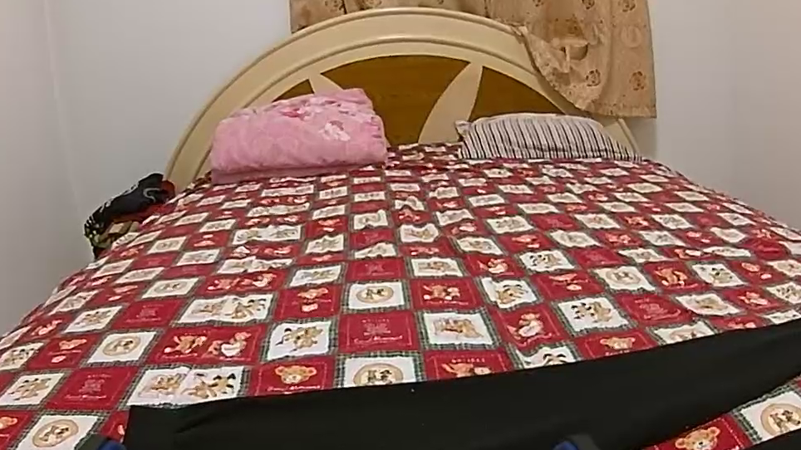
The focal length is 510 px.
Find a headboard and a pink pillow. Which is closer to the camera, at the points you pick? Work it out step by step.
Headboard: pixel (432, 69), depth ≈ 159.6 cm
Pink pillow: pixel (316, 132), depth ≈ 141.4 cm
Comparison: 141.4 < 159.6
Closer: pink pillow
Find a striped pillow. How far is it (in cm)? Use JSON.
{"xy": [524, 136], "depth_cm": 143.4}
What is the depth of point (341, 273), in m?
0.72
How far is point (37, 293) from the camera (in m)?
1.67
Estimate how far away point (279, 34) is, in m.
1.69
